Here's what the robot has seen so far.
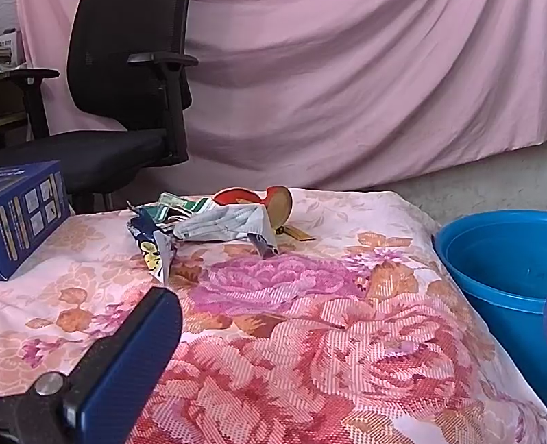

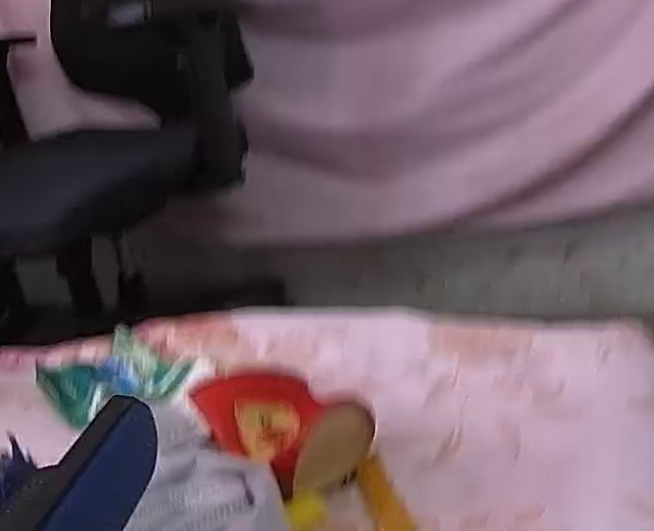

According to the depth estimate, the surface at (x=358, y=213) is 111 cm from the camera.
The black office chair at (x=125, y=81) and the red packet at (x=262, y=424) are 93 cm apart.
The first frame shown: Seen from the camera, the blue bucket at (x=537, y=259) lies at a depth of 53 cm.
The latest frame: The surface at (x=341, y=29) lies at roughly 99 cm from the camera.
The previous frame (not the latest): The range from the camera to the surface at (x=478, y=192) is 135 cm.
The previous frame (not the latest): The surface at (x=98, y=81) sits 116 cm from the camera.
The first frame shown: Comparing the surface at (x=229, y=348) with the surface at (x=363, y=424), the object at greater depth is the surface at (x=229, y=348).
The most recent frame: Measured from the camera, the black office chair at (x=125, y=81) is 102 cm away.
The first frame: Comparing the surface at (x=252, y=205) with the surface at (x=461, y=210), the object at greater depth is the surface at (x=461, y=210).
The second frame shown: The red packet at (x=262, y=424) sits 25 cm from the camera.
